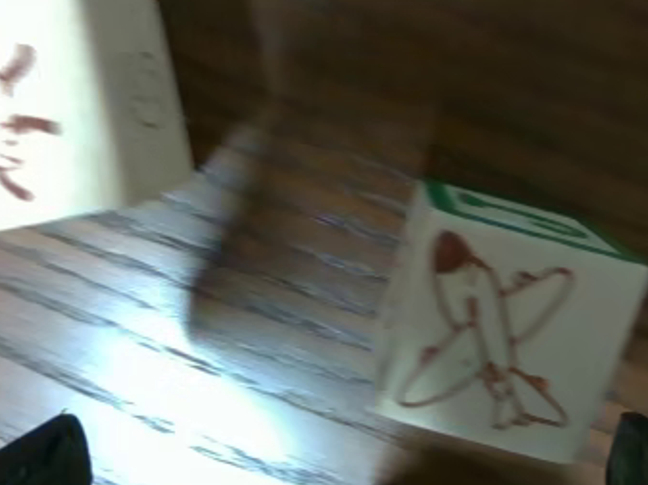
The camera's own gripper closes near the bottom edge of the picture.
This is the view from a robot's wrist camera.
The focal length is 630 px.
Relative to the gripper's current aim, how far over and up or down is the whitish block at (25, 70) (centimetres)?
left: 3.9 cm; up: 5.8 cm
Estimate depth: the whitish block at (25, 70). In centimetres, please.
~7.8 cm
